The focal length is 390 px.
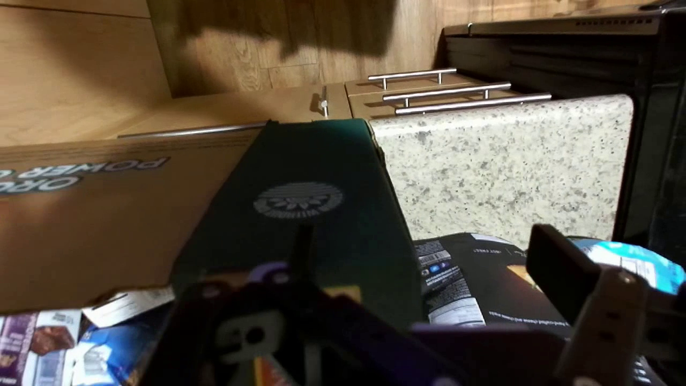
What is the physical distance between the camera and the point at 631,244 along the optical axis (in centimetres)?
47.9

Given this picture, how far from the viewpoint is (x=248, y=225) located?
199 millimetres

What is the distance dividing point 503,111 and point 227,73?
1.030 metres

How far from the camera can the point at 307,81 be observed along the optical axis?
4.166ft

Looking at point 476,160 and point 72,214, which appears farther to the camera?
point 476,160

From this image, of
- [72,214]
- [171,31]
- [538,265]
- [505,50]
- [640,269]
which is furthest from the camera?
[171,31]

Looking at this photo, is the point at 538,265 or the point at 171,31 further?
the point at 171,31

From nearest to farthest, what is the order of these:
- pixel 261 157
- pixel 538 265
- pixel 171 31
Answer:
1. pixel 538 265
2. pixel 261 157
3. pixel 171 31

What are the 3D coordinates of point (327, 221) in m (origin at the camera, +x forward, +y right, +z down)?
(0.197, -0.010, 0.014)

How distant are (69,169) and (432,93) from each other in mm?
507

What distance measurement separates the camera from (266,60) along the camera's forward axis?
1.243 meters

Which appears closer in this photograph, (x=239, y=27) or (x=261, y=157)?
(x=261, y=157)

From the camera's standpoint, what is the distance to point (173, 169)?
1.014ft

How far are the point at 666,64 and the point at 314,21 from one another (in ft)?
3.250

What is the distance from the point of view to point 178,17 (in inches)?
46.68

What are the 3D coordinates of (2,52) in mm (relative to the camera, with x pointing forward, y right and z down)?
(589, -513, -212)

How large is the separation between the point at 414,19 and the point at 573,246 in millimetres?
1215

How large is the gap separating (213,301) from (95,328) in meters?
0.385

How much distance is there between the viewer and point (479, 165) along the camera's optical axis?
1.460ft

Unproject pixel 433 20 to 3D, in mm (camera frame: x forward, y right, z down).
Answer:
(1209, 269, -536)

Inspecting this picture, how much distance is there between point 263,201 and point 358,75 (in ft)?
3.646

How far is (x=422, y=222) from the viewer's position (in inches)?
18.35

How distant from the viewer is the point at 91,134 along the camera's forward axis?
777mm
